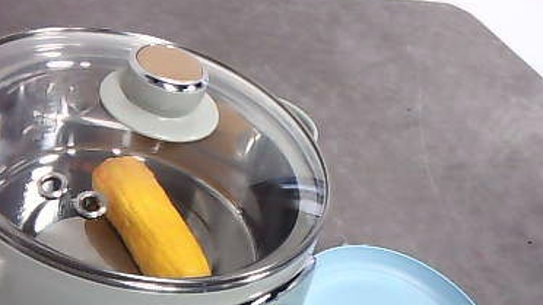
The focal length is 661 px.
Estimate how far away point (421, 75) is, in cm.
95.7
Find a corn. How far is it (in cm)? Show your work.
Position in the image: (151, 217)
Edges: (121, 240), (176, 206)
Size in pixels = √((176 − 121)² + (240 − 206)²) = 65 px
True size ≈ 4.3 cm
Distance from the camera = focal length × true size ÷ size in pixels = 661 × 4.3 ÷ 65 = 43.7 cm
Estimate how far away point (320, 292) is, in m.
0.566
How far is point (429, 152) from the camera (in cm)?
81.5
